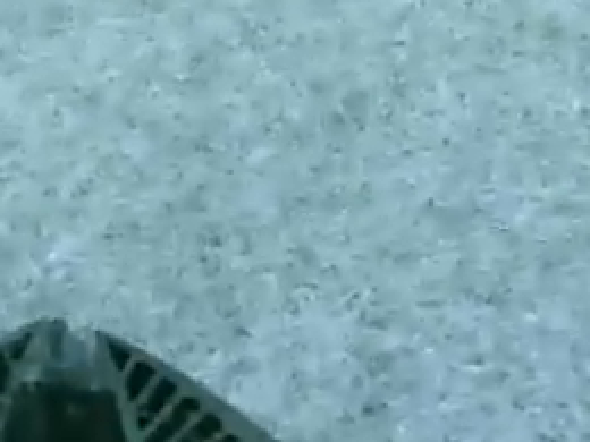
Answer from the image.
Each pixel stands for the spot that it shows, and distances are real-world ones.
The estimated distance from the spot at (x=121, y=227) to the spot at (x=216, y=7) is 1.9 inches.
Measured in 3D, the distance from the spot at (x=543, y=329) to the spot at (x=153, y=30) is 3.4 inches.
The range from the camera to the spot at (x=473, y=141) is 7.4 inches.
